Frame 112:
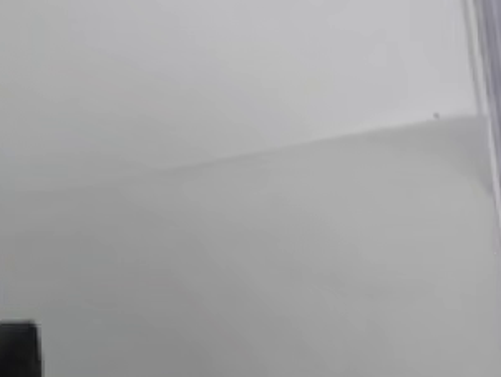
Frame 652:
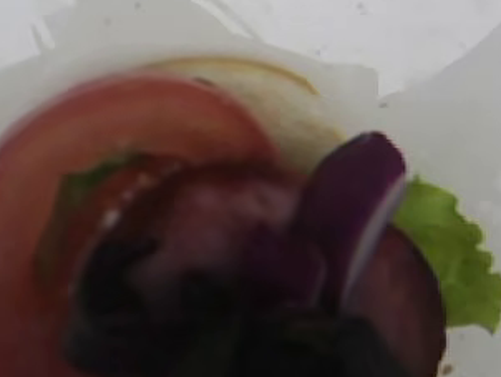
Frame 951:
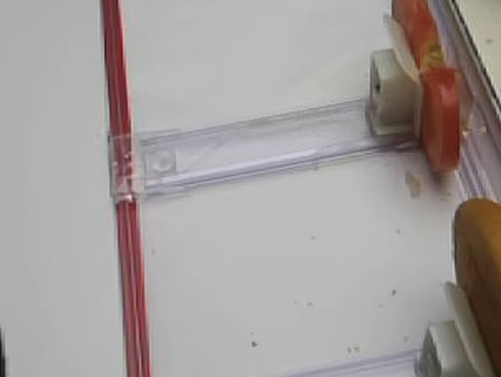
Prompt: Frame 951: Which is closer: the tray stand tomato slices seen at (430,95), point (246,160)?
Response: The tray stand tomato slices seen at (430,95)

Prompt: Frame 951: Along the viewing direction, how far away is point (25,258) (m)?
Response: 0.388 meters

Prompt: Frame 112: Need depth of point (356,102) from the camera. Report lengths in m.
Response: 0.239 meters

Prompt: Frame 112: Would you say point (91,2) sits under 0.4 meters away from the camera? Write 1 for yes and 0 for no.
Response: 1

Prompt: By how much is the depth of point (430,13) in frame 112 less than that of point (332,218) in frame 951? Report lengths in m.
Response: 0.144 meters

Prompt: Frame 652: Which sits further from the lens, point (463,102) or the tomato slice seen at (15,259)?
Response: Point (463,102)

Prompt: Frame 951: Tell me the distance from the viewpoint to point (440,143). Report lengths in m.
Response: 0.348 meters

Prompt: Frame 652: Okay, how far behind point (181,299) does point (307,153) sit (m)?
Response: 0.021 meters

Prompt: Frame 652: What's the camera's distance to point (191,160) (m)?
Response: 0.138 meters

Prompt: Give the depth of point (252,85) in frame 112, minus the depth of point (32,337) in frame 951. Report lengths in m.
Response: -0.128 meters

